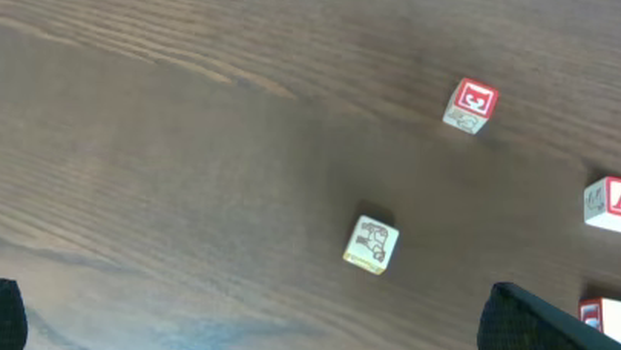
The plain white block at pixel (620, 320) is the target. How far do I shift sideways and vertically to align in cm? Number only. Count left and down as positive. (-25.2, +18.9)
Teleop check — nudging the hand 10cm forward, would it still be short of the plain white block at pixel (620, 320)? yes
